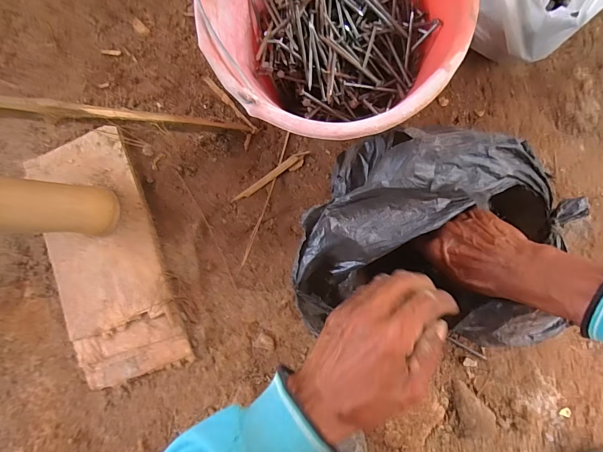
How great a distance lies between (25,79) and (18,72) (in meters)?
0.02

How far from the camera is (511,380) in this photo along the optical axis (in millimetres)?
404

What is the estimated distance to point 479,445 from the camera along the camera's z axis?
1.343 feet

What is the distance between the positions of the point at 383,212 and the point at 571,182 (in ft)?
0.94

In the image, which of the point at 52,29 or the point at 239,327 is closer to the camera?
the point at 239,327

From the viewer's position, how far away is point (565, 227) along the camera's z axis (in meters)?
0.41

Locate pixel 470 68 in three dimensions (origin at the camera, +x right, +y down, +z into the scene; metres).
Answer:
(0.206, -0.191, 0.423)

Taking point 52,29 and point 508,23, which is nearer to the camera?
point 508,23

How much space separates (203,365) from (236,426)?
244mm

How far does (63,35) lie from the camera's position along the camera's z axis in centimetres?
53.9

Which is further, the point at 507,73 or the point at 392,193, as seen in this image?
the point at 507,73

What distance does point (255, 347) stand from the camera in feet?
1.54

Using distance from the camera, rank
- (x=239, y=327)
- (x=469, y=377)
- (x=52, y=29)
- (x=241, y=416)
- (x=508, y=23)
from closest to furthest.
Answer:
(x=241, y=416)
(x=508, y=23)
(x=469, y=377)
(x=239, y=327)
(x=52, y=29)

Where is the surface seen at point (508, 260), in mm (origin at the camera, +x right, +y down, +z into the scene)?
(188, 31, 314)

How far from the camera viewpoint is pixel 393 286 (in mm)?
280

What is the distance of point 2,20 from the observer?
1.836 feet

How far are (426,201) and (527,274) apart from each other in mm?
117

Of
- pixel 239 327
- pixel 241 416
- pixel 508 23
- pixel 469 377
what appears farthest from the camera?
pixel 239 327

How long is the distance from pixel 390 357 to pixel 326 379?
0.05m

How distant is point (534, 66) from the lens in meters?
0.41

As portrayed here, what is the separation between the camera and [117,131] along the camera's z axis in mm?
499

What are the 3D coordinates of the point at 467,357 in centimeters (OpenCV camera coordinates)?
(20.0, 15.8, 41.7)

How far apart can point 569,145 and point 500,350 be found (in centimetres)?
25.5
